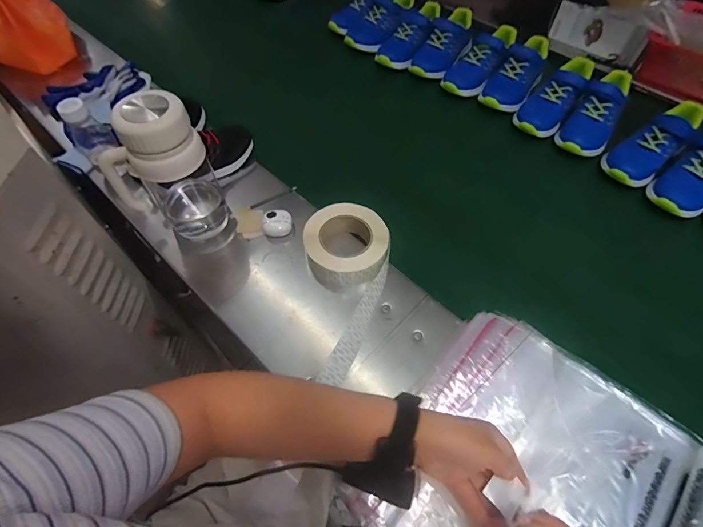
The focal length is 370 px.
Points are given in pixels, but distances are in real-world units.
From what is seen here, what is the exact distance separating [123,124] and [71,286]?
0.271 m

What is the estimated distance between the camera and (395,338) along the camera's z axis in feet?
1.740

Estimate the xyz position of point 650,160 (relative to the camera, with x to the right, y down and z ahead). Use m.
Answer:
(0.556, -0.192, 0.693)

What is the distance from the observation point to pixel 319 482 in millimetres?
486

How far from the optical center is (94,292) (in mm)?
605

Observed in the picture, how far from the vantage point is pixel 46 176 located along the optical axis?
489mm

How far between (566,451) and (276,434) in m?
0.306

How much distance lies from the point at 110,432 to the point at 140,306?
551 mm

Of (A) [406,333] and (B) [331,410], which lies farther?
(A) [406,333]

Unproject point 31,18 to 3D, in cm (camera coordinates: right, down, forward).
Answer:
(-77.8, -59.6, 90.4)

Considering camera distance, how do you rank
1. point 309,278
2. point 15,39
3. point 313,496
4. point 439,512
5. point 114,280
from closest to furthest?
point 439,512, point 313,496, point 309,278, point 114,280, point 15,39

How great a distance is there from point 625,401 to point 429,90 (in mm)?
772

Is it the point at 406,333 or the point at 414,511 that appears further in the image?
the point at 406,333

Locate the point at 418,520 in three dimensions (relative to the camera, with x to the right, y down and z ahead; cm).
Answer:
(6.7, 25.7, 37.2)

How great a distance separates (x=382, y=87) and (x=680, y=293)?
0.782m

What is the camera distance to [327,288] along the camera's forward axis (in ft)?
1.885

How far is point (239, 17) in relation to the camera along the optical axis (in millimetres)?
1232

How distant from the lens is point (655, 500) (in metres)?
0.375

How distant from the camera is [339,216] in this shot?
0.607m

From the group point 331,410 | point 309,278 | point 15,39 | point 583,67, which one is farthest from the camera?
point 15,39

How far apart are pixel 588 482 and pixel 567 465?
0.022 metres

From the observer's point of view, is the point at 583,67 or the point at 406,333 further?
the point at 583,67

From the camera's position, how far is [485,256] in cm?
90.8
